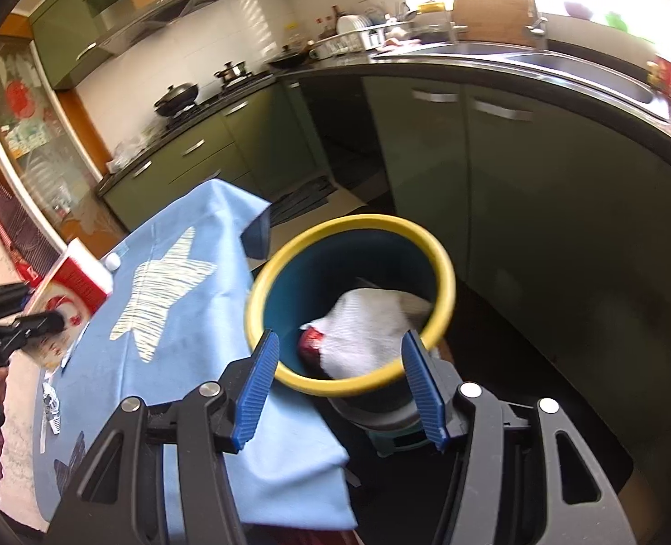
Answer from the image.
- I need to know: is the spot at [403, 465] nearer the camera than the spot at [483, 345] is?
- Yep.
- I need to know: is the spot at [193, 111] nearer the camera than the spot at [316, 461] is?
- Nope.
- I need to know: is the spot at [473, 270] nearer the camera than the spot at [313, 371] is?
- Nope.
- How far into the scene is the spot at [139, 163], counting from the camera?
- 120.8 cm.
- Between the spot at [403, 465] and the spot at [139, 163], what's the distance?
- 184.1 cm.
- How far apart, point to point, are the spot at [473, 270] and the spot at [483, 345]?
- 24.6 cm.
